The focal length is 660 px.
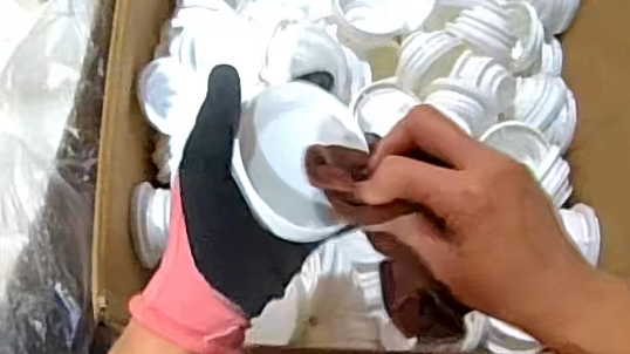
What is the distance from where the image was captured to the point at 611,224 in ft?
1.896

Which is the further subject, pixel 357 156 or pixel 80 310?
pixel 80 310

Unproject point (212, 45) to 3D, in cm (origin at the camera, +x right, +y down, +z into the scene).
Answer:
(-10.3, -13.3, 66.7)

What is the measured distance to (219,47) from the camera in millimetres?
668

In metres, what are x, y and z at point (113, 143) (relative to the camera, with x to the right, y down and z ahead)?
(-0.172, -0.028, 0.563)

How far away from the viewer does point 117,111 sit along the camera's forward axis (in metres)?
0.582

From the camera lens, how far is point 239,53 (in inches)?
26.37

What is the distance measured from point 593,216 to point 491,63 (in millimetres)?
180

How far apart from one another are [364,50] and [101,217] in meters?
0.322

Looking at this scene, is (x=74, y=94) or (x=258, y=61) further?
(x=258, y=61)

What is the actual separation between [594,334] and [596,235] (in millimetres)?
309

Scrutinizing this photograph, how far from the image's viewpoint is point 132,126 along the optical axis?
0.605m

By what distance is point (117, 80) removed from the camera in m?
0.590

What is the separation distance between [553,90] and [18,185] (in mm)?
525

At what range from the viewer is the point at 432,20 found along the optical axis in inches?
28.07

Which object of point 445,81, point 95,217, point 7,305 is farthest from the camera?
point 445,81

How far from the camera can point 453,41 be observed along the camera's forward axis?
66.9 cm

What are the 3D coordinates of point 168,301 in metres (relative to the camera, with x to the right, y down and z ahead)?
(-0.073, 0.062, 0.328)

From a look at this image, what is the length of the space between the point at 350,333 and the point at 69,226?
25.5cm

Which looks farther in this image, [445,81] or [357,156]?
[445,81]

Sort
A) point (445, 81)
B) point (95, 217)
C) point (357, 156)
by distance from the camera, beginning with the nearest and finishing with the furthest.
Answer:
point (357, 156) → point (95, 217) → point (445, 81)

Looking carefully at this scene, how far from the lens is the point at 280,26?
26.64 inches

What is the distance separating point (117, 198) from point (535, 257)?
36.5cm
